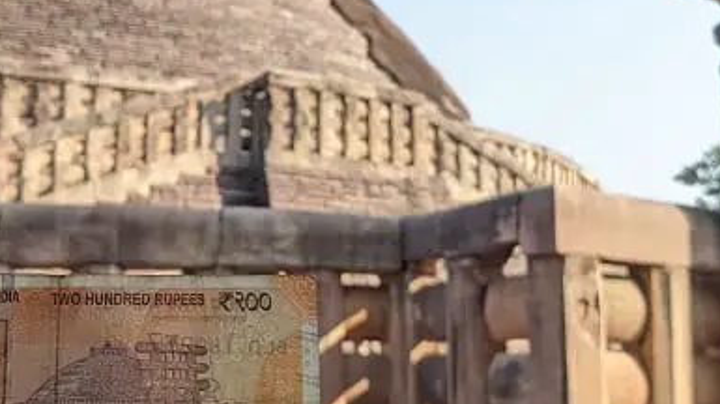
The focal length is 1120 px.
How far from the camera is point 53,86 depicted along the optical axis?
19.1 m

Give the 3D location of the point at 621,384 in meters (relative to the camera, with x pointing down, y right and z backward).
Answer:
(1.04, 1.50, -6.50)

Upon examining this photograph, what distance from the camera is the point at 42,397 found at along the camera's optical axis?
246cm

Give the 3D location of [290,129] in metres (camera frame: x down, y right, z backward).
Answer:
(-1.01, -0.97, -15.62)

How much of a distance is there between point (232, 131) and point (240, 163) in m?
0.50

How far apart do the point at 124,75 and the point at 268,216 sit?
48.7ft

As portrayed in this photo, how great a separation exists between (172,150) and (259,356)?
1270cm

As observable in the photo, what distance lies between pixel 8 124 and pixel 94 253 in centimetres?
1359

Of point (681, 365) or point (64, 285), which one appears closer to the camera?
point (64, 285)

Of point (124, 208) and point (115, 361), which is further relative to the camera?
point (124, 208)

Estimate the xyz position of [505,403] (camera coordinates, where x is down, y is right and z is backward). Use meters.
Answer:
(1.11, 0.81, -6.33)

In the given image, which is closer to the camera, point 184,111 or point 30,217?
point 30,217

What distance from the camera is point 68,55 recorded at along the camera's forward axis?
2303 centimetres

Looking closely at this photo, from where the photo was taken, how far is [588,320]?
6130 mm

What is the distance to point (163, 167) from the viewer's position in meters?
14.7

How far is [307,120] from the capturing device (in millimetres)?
15798

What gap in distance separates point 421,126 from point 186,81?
6030 mm

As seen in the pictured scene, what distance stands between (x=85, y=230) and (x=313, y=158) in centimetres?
984

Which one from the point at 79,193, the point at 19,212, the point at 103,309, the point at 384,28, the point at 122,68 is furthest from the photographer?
the point at 384,28

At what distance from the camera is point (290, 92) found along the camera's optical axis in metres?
15.8

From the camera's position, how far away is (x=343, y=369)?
659 cm

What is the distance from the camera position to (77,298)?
251 centimetres

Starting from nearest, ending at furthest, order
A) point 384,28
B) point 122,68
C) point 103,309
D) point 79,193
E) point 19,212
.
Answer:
point 103,309
point 19,212
point 79,193
point 122,68
point 384,28
